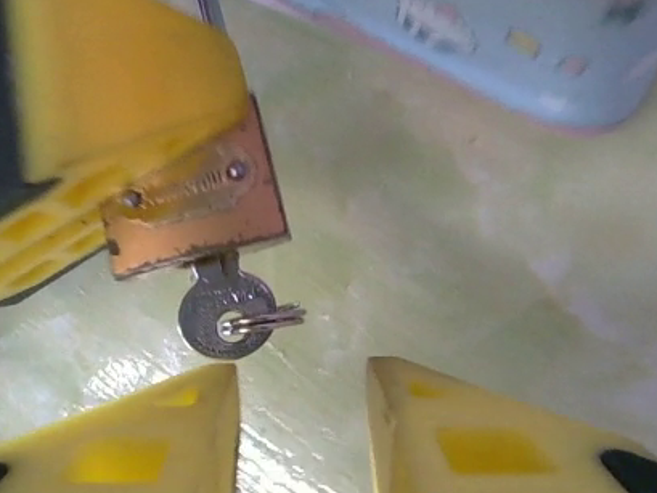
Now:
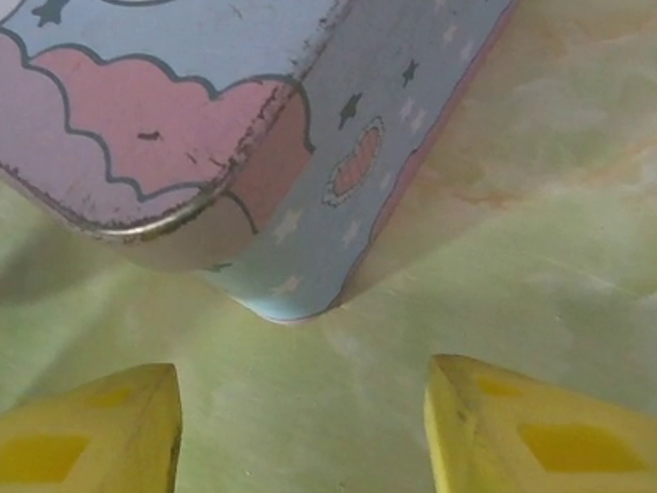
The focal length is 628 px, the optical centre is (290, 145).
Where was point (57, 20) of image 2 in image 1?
moved
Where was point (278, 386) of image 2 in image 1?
[405, 203]
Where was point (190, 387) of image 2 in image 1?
[325, 194]
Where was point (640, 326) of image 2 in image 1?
out of view
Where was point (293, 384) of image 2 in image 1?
[419, 203]
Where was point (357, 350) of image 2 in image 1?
[483, 182]
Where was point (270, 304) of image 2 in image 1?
moved
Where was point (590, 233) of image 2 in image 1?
out of view
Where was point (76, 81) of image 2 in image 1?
moved
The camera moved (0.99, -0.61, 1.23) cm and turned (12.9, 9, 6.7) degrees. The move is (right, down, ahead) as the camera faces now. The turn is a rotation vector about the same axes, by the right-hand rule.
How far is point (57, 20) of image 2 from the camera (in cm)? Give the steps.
In image 1: it moved, so can't triangulate
Depth ≈ 8.8 cm
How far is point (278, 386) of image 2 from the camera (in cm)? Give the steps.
In image 1: (405, 203)
Lens distortion: small
With the camera's turn undone = (405, 203) rotated by (-12.9, -9, -6.7) degrees = (322, 340)
Parallax in y = 340 - 386 = -46 px
Pixels from centre = 340 - 145 = 195 px
Depth = (focal length * move down - pixels from centre * move ahead) / parallax = (628 * (-0.61) - 195 * 1.23) / (-46) = (-383.08 - 239.85) / (-46) = -622.93 / (-46) = 13.5 cm
